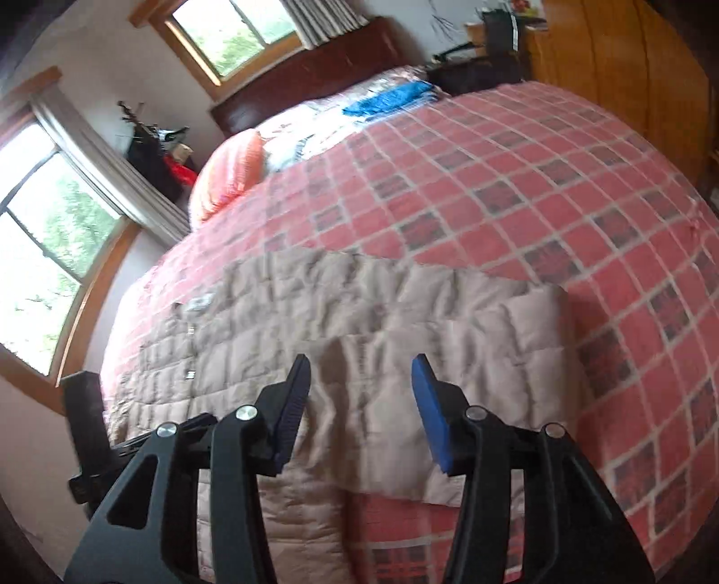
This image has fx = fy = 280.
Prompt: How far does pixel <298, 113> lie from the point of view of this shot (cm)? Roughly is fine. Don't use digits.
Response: One hundred seventy-seven centimetres.

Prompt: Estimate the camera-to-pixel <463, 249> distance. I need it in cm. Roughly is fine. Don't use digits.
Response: Twenty-four centimetres.

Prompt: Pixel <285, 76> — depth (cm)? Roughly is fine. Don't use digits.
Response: One hundred seventy-one centimetres.

